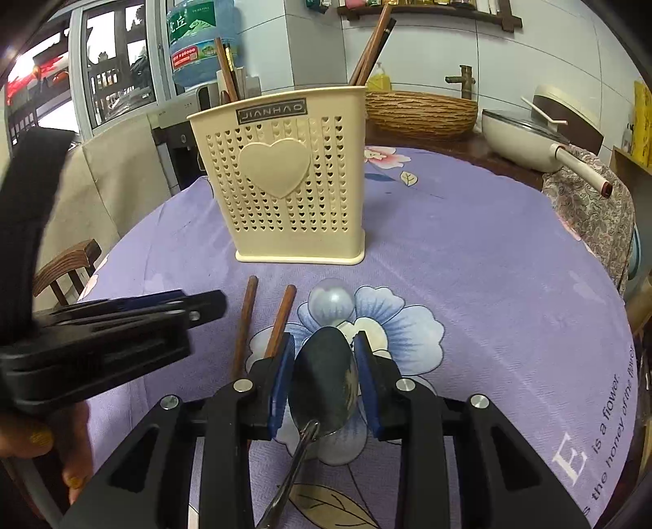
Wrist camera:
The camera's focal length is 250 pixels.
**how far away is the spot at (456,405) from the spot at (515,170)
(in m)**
Around 0.668 m.

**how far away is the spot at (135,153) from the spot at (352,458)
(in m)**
Around 1.117 m.

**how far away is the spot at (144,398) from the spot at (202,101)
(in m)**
Around 0.807 m.

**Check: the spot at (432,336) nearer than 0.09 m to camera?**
no

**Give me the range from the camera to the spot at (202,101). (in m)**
It's 0.570 m away.

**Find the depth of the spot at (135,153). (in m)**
Maybe 0.685 m.

